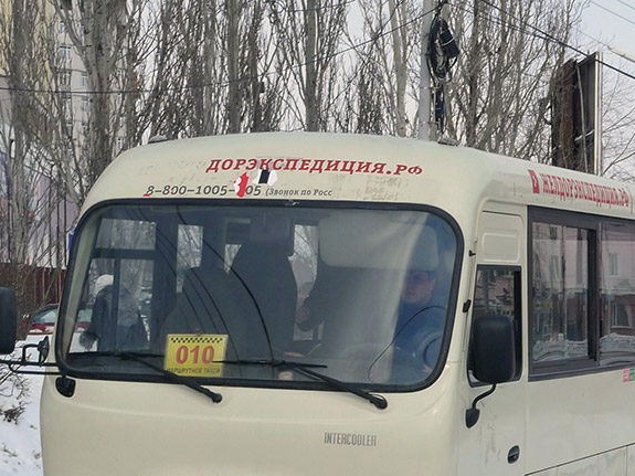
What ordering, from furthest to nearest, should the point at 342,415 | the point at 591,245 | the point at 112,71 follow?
1. the point at 112,71
2. the point at 591,245
3. the point at 342,415

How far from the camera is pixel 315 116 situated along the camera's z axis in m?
30.7

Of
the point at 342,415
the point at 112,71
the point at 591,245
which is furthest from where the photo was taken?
the point at 112,71

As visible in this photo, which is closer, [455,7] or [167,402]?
[167,402]

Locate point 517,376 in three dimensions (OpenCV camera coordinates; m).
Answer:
(1.01, 0.69, 7.62)

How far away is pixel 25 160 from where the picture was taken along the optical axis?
35443mm

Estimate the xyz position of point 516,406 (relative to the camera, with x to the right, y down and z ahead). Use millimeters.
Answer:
(1003, 852, 7630)

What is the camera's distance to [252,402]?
22.4 feet

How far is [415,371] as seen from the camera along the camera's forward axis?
6769mm

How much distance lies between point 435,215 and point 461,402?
2.98ft

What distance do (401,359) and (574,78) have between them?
26306 mm

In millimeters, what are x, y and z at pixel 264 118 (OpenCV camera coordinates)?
(-1028, -2318, 29832)

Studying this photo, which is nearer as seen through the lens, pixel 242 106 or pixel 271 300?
pixel 271 300

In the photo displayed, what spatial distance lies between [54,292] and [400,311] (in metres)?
18.3

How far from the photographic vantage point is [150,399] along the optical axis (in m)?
7.01

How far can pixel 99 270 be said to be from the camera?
295 inches

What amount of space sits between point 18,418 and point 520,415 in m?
8.08

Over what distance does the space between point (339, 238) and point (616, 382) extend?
10.1 ft

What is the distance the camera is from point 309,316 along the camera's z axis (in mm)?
6965

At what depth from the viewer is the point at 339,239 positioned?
7125 mm

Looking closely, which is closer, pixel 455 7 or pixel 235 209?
pixel 235 209

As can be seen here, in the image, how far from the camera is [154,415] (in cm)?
693

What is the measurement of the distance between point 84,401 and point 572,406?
9.57 feet
